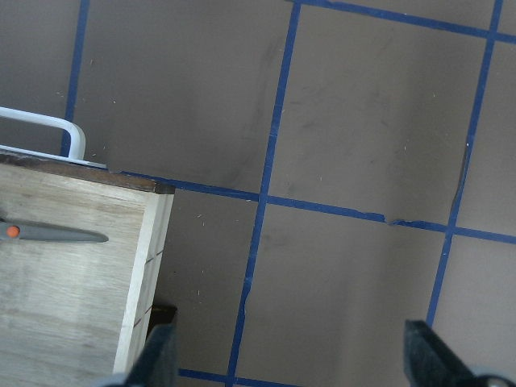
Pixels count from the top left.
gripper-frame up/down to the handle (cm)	up: 8.8
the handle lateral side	left
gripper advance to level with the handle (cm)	15.2
